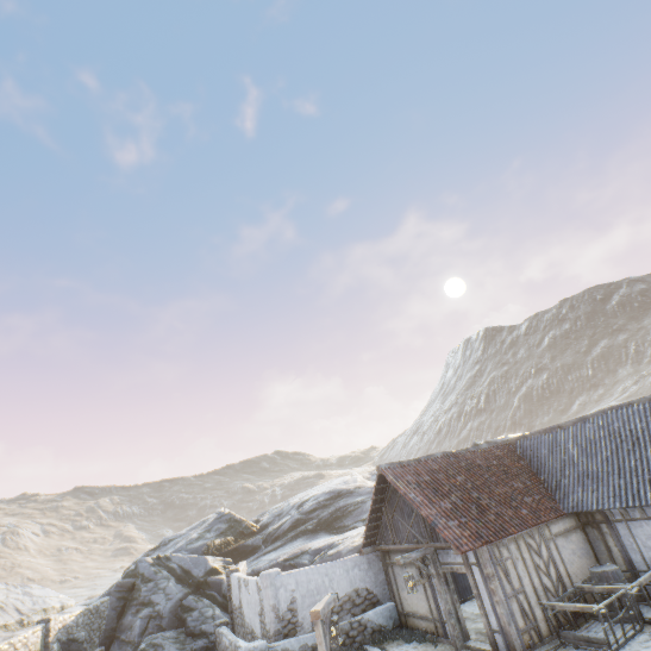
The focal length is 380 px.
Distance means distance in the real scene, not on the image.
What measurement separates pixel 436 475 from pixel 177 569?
1716 cm

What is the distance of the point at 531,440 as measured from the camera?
57.6ft

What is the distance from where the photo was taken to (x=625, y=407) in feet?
47.5

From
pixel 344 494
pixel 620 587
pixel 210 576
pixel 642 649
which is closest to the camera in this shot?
pixel 642 649

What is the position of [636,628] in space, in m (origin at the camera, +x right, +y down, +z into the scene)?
(8.75, 8.60, 10.78)

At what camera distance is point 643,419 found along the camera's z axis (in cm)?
1365

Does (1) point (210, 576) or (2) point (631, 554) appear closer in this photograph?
(2) point (631, 554)

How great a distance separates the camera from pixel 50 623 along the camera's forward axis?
1764 cm

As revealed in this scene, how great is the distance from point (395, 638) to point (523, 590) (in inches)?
223

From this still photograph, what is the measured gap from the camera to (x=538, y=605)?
38.8 ft

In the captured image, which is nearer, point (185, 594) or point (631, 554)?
point (631, 554)

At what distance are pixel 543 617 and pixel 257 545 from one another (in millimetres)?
21472

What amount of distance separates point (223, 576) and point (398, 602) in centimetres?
1159

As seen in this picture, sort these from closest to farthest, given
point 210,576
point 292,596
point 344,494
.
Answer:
point 292,596 < point 210,576 < point 344,494

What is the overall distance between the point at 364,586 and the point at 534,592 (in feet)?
22.1

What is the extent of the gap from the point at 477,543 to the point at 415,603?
4.78m

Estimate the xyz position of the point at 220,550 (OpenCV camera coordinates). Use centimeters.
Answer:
(-777, 1671, 2767)

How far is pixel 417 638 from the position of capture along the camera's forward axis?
13.7 meters

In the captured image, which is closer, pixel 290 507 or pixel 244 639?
pixel 244 639

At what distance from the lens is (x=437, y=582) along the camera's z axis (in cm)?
1302

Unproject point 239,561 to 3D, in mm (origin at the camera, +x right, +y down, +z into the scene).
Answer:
(-6277, 17265, 27321)

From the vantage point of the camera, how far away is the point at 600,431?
14818 mm

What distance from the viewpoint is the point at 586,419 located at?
15675 mm
